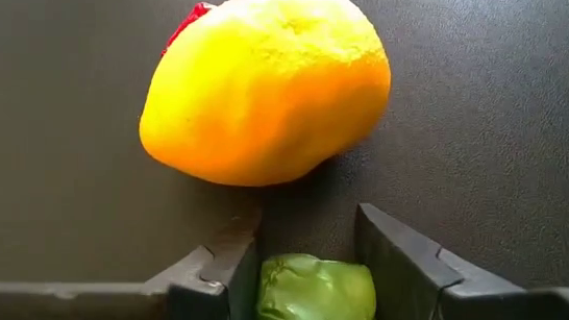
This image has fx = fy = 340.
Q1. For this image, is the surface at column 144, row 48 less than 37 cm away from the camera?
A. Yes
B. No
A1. A

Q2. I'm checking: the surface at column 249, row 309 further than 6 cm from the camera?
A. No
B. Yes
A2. B

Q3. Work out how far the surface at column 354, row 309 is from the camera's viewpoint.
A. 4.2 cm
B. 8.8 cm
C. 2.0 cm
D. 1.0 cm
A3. B

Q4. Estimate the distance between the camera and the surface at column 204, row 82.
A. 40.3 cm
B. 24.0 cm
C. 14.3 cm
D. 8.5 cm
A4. D

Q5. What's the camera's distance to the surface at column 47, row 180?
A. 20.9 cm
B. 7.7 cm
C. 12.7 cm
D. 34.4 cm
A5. C

